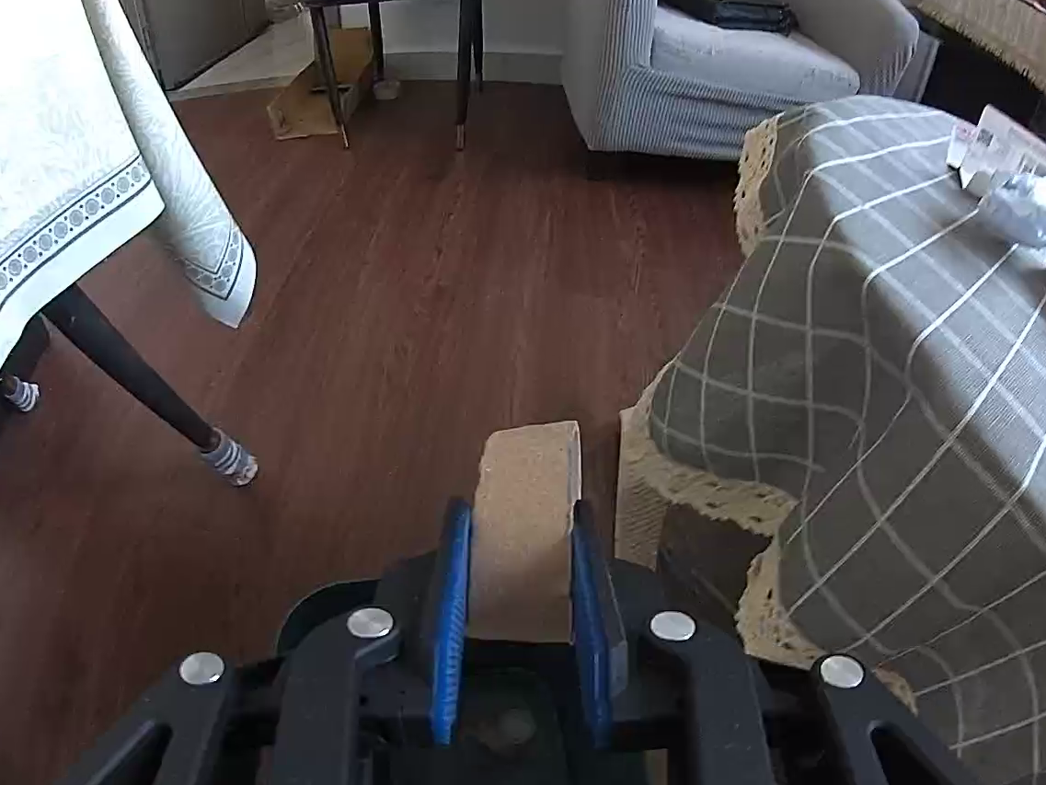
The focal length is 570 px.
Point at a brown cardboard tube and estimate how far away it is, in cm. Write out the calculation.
Location: (528, 512)
Edges: (472, 527), (569, 532)
Size in the image = √((569 - 472)² + (532 - 527)²) = 97 px
Actual size ≈ 2.0 cm
Depth = focal length · actual size / size in the image = 570 · 2.0 / 97 = 11.8 cm
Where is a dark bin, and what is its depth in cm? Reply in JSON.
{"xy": [514, 777], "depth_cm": 47.9}
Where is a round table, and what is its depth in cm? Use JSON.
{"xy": [937, 427], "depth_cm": 15.4}
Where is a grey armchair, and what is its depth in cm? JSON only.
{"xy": [717, 40], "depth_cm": 90.2}
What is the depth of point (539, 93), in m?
1.511
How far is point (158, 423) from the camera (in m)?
0.752
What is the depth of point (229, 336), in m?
0.874
